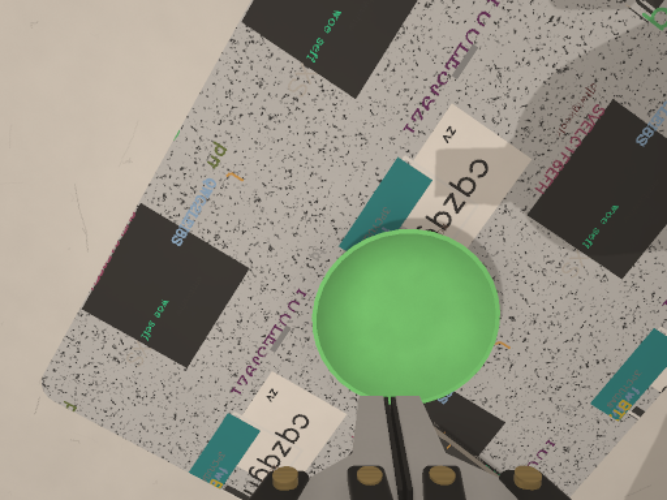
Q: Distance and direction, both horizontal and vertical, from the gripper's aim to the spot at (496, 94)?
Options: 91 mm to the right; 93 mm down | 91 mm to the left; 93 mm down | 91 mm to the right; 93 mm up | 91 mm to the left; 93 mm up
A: 91 mm to the right; 93 mm up
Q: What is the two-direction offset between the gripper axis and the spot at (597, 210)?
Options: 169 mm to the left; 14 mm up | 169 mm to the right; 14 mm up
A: 169 mm to the right; 14 mm up
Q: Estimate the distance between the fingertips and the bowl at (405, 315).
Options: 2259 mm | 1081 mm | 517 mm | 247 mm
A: 247 mm
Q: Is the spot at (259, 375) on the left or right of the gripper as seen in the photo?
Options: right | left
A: left
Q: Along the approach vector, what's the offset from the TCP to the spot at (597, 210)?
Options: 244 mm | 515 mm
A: 244 mm
